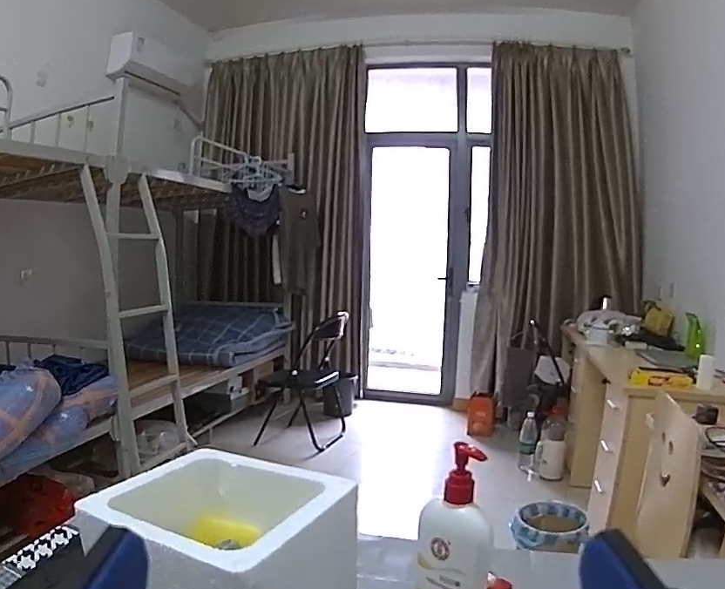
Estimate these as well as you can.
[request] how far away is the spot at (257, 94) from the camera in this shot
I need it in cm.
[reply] 404.8 centimeters from the camera.
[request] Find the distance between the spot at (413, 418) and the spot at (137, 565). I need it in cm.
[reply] It's about 358.7 centimeters.
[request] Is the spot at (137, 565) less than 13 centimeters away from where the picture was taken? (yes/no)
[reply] yes
